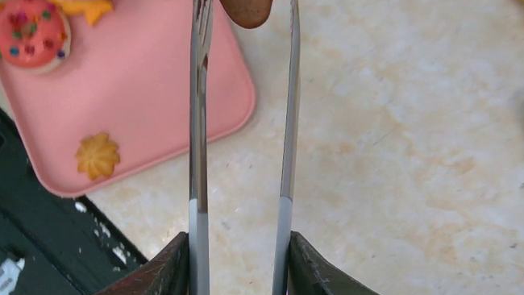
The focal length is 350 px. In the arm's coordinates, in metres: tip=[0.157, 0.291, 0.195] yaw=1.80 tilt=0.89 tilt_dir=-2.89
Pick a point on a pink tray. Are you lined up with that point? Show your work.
Pink tray: at (114, 92)
Spot straight below the gripper: (252, 214)
Gap right in the picture ≈ -0.131 m
Gap up in the picture ≈ 0.117 m
Picture right, in the arm's axes = (cos(yaw), sin(yaw)) = (cos(1.80), sin(1.80)) = (-0.227, 0.974)
Picture up, in the arm's axes = (-sin(yaw), cos(yaw)) = (-0.974, -0.227)
Move = gap right × picture right + gap up × picture up = -0.131 × (-0.227, 0.974) + 0.117 × (-0.974, -0.227) = (-0.084, -0.154) m
Target = tip + move = (0.157, 0.291) + (-0.084, -0.154) = (0.073, 0.137) m
Distance to move = √((-0.084)² + (-0.154)²) = 0.175 m
Lined up (within 0.02 m)? 0.175 ≥ 0.02, so no
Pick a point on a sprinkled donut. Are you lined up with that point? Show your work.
Sprinkled donut: at (28, 29)
Spot straight below the gripper: (252, 214)
Gap right in the picture ≈ -0.196 m
Gap up in the picture ≈ 0.165 m
Picture right, in the arm's axes = (cos(yaw), sin(yaw)) = (cos(1.80), sin(1.80)) = (-0.227, 0.974)
Picture up, in the arm's axes = (-sin(yaw), cos(yaw)) = (-0.974, -0.227)
Move = gap right × picture right + gap up × picture up = -0.196 × (-0.227, 0.974) + 0.165 × (-0.974, -0.227) = (-0.116, -0.228) m
Target = tip + move = (0.157, 0.291) + (-0.116, -0.228) = (0.041, 0.063) m
Distance to move = √((-0.116)² + (-0.228)²) = 0.256 m
Lined up (within 0.02 m)? 0.256 ≥ 0.02, so no
